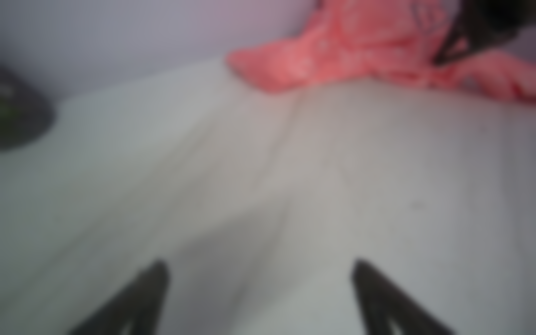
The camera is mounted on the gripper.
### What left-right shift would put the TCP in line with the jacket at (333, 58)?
14.7 cm to the right.

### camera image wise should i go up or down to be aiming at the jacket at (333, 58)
Up.

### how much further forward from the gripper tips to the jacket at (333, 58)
39.5 cm.

